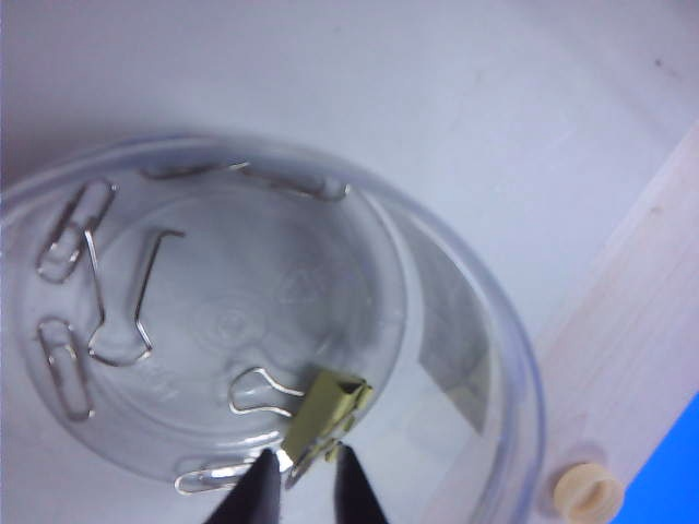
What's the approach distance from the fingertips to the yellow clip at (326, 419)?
3.0 centimeters

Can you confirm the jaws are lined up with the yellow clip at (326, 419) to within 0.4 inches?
no

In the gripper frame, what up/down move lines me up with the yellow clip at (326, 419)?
down 2.1 centimeters

